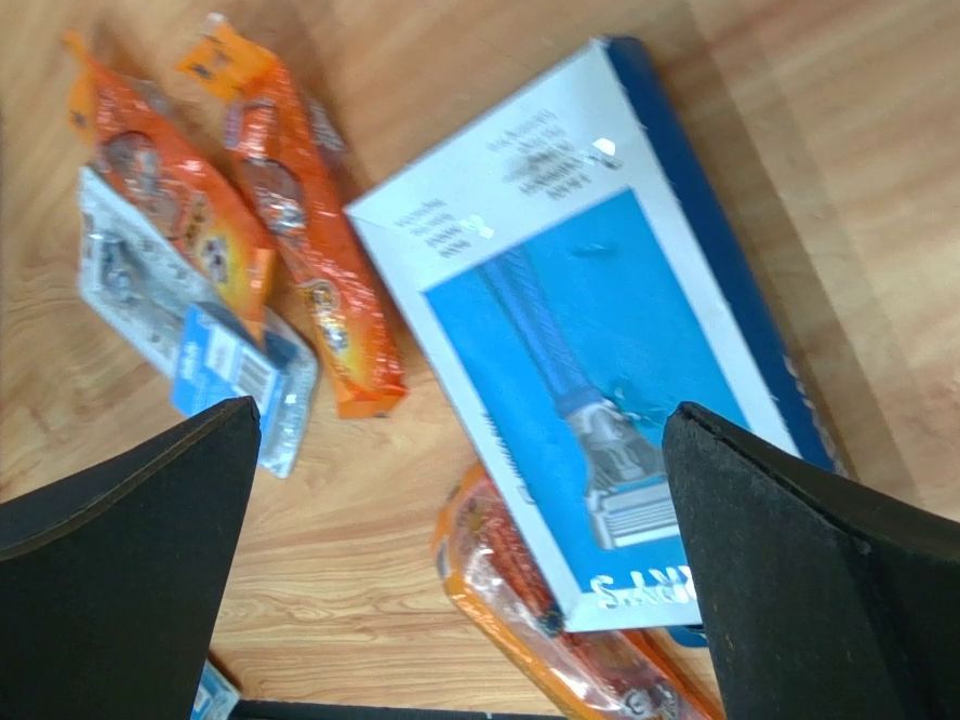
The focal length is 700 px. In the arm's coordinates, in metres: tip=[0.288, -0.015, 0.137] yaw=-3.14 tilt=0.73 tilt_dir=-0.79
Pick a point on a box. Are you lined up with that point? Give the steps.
Box: pixel (547, 235)
Where the gripper would land if lowered vertically: (612, 288)
Error right in the image ≈ -0.023 m
Error up in the image ≈ 0.015 m
Image right, in the arm's axes = (cos(yaw), sin(yaw)) = (cos(-3.14), sin(-3.14)) = (-1.000, -0.002)
Image up, in the arm's axes = (-sin(yaw), cos(yaw)) = (0.002, -1.000)
Move = error right · image right + error up · image up = -0.023 · (-1.000, -0.002) + 0.015 · (0.002, -1.000) = (0.023, -0.015) m
Target = tip + move = (0.288, -0.015) + (0.023, -0.015) = (0.311, -0.030) m
Distance to move = √(0.023² + (-0.015)²) = 0.027 m
Lined up (within 0.02 m)? 0.027 ≥ 0.02, so no
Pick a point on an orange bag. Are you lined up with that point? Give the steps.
Orange bag: pixel (278, 127)
Where the gripper would land if lowered vertically: (612, 288)
Error right in the image ≈ -0.148 m
Error up in the image ≈ 0.042 m
Image right, in the arm's axes = (cos(yaw), sin(yaw)) = (cos(-3.14), sin(-3.14)) = (-1.000, -0.002)
Image up, in the arm's axes = (-sin(yaw), cos(yaw)) = (0.002, -1.000)
Move = error right · image right + error up · image up = -0.148 · (-1.000, -0.002) + 0.042 · (0.002, -1.000) = (0.148, -0.042) m
Target = tip + move = (0.288, -0.015) + (0.148, -0.042) = (0.436, -0.057) m
Distance to move = √(0.148² + (-0.042)²) = 0.154 m
Lined up (within 0.02 m)? 0.154 ≥ 0.02, so no
